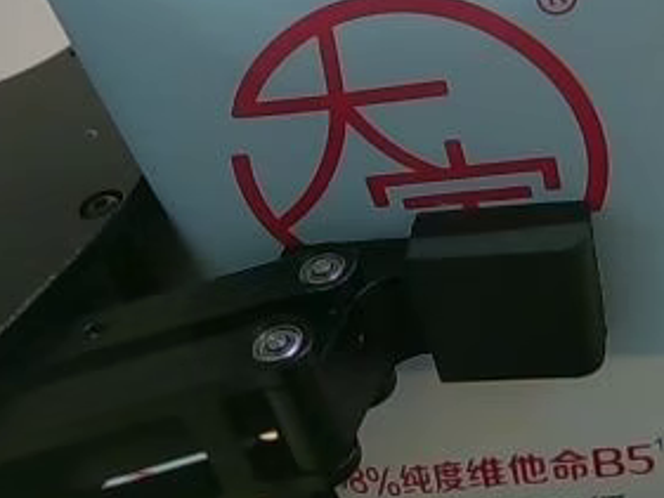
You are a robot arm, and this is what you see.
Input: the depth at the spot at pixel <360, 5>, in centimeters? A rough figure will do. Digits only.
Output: 8
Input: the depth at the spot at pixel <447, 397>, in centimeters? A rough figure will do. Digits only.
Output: 11
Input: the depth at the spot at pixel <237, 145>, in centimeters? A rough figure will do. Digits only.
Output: 9
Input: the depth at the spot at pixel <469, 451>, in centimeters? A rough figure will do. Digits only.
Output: 12
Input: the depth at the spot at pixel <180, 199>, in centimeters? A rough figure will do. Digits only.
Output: 10
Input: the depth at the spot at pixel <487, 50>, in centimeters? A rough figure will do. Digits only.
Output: 8
